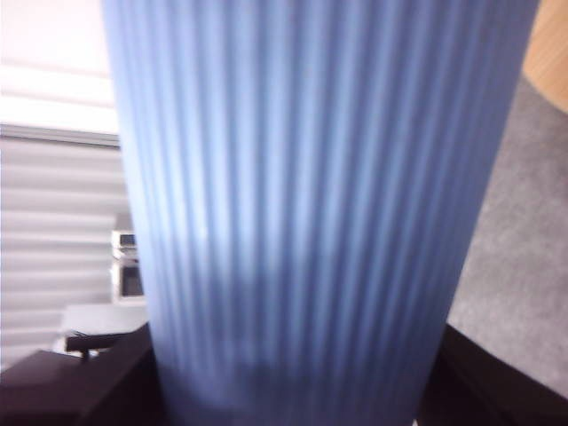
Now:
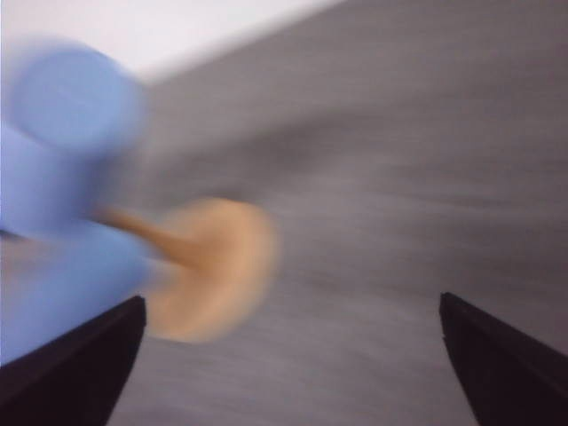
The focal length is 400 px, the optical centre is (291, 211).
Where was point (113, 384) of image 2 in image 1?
on the gripper
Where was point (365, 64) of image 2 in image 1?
out of view
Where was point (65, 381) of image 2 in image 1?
on the gripper
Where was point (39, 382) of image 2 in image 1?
on the gripper
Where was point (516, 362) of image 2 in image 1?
on the gripper
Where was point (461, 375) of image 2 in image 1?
on the gripper
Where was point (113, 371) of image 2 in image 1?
on the gripper
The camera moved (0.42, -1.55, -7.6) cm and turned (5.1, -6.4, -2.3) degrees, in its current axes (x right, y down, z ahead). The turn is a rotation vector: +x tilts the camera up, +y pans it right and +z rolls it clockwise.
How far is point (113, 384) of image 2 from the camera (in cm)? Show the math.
Same point in image 1: it moves with the camera, so can't triangulate
Depth ≈ 9.4 cm
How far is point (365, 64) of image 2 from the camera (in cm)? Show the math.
Same point in image 1: out of view, so can't triangulate
Depth ≈ 42.1 cm
